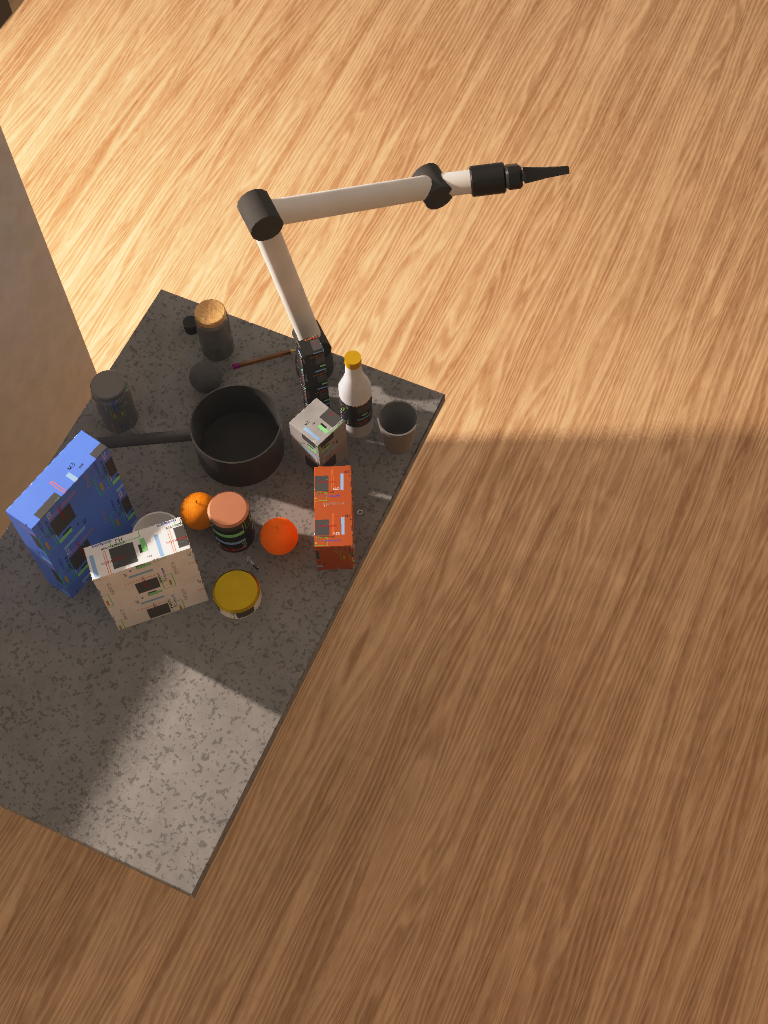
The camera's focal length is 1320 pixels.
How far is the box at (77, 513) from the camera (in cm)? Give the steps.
Real span ≈ 20.4 cm
Opposite edges: (35, 558), (117, 471)
Apparent span = √((117 - 35)² + (558 - 471)²) = 120 px
Distance = focal length × real span / apparent span = 1320 × 20.4 / 120 = 224.4 cm
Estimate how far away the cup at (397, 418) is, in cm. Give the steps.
Real span ≈ 9.5 cm
Opposite edges: (393, 401), (406, 451)
Apparent span = √((406 - 393)² + (451 - 401)²) = 52 px
Distance = focal length × real span / apparent span = 1320 × 9.5 / 52 = 241.2 cm
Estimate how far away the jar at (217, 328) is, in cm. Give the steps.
Real span ≈ 6.1 cm
Opposite edges: (198, 333), (229, 326)
Apparent span = √((229 - 198)² + (333 - 326)²) = 32 px
Distance = focal length × real span / apparent span = 1320 × 6.1 / 32 = 251.6 cm
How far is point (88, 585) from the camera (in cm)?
239.6
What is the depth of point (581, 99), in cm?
406.7
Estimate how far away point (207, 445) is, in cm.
252.0
